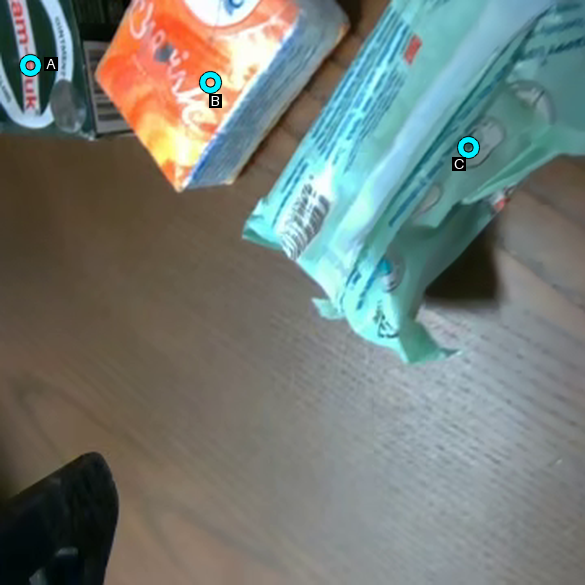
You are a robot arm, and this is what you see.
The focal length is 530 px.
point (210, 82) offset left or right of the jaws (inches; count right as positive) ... -1.7
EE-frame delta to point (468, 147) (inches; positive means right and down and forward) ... [0.9, -2.0, 1.8]
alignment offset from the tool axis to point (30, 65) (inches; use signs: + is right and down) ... [-4.8, -2.6]
